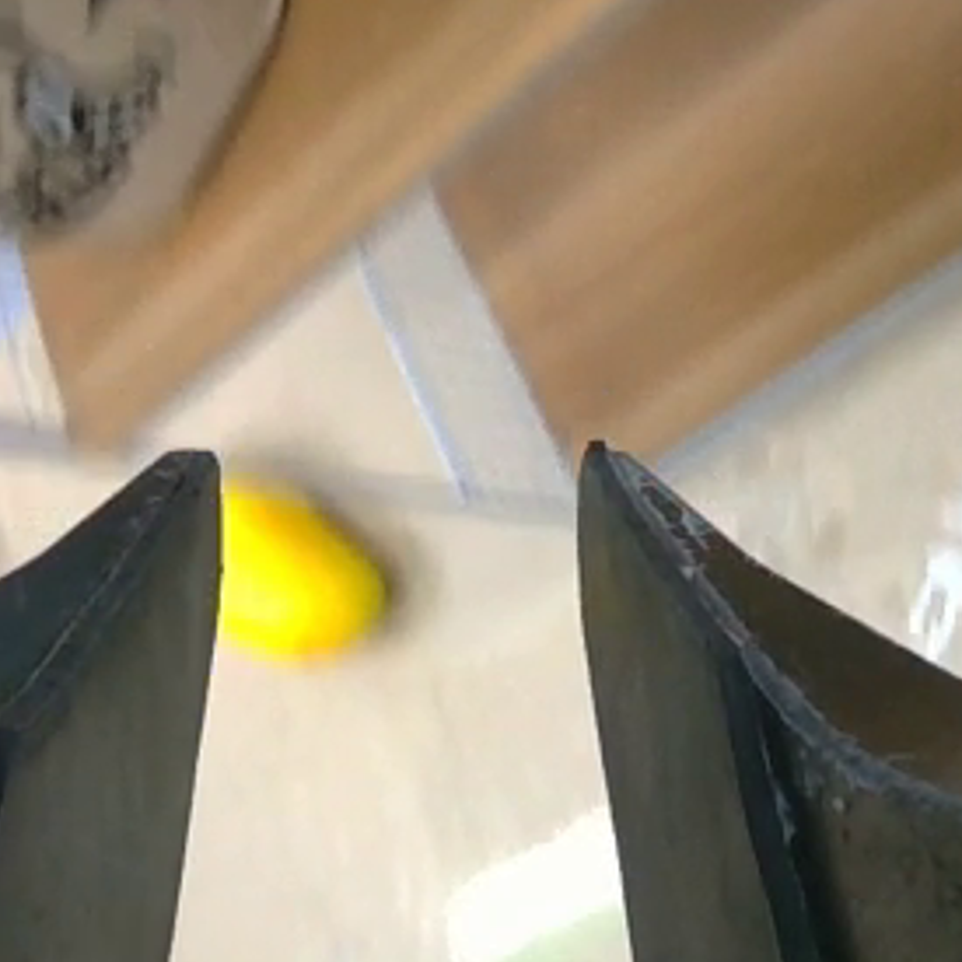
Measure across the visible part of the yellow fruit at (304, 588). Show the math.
Physical size: about 6.1 cm
Endpoints: (302, 656), (307, 502)
Apparent size = sqrt((307 - 302)^2 + (656 - 502)^2) = 154 px
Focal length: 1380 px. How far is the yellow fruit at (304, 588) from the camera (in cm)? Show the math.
Depth = focal length * physical size / apparent size = 1380 * 6.1 / 154 = 54.7 cm
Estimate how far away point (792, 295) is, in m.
0.468
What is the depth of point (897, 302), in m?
0.455
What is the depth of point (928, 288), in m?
0.451
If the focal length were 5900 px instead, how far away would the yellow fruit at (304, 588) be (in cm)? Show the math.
Depth = focal length * physical size / apparent size = 5900 * 6.1 / 154 = 233.7 cm
